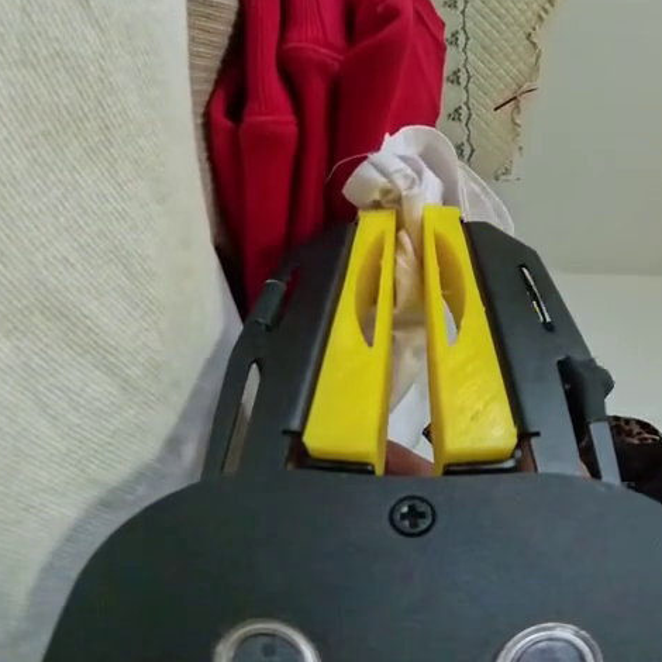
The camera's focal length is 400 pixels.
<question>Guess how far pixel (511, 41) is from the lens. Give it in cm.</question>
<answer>98.4 cm</answer>
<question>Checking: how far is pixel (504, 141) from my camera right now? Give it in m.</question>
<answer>1.254 m</answer>
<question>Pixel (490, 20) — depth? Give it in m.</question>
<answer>0.948 m</answer>
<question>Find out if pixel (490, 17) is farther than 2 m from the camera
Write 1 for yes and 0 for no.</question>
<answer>0</answer>
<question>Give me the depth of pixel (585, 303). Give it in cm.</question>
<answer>139.5 cm</answer>
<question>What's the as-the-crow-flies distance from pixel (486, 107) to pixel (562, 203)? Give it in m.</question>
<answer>0.531 m</answer>
